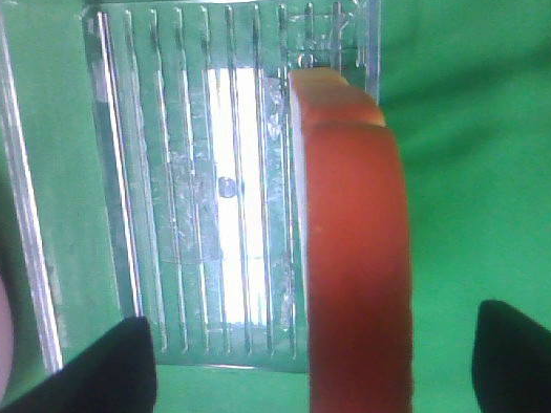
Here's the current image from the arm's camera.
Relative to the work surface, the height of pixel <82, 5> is 0.0 inches.
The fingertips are 4.8 inches off the work surface.
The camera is 8.9 inches above the work surface.
